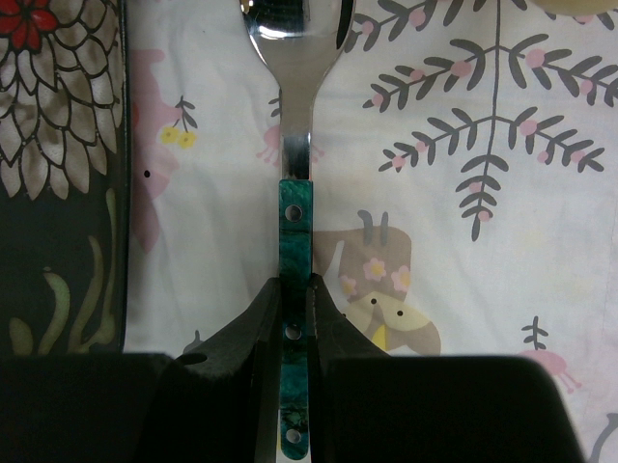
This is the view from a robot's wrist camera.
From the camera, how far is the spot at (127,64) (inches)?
5.6 inches
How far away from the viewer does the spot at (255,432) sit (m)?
0.060 meters
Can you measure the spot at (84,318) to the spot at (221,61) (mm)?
114 millimeters
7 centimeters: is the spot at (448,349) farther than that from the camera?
Yes
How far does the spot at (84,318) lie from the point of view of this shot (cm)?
15.0 centimeters
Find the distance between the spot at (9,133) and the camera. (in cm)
15.2 centimeters
